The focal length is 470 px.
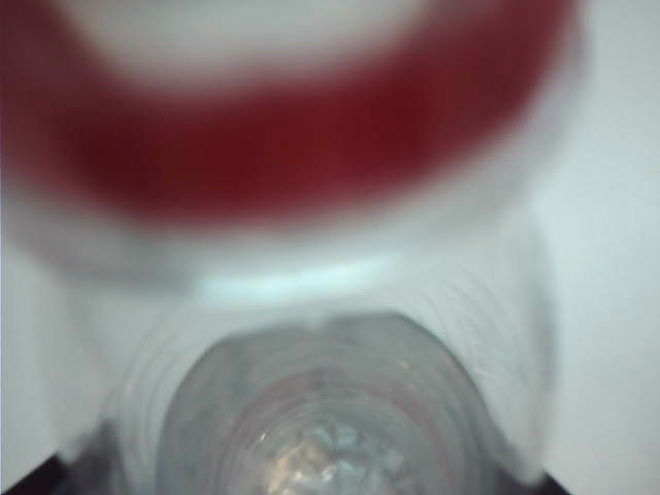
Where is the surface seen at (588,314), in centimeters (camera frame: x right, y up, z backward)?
(12.8, -3.4, -24.2)

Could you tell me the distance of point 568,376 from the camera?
0.223 meters

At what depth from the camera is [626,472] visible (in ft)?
0.648

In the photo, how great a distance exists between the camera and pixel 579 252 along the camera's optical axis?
265 millimetres

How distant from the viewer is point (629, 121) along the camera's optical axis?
0.322m

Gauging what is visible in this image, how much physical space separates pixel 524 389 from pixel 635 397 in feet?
0.161

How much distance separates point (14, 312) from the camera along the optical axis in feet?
0.848

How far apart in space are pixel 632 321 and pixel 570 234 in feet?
0.190

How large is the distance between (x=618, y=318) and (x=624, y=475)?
0.077 metres

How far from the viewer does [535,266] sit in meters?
0.261

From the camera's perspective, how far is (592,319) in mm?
240

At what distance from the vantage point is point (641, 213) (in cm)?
27.7

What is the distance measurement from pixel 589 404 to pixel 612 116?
21.1cm

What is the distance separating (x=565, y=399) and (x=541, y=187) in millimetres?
133

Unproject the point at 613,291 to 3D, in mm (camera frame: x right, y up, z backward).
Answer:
(145, -23, -249)

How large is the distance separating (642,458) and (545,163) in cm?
17.8

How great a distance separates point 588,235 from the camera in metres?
0.271

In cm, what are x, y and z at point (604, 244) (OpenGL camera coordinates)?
(15.1, 0.2, -26.7)
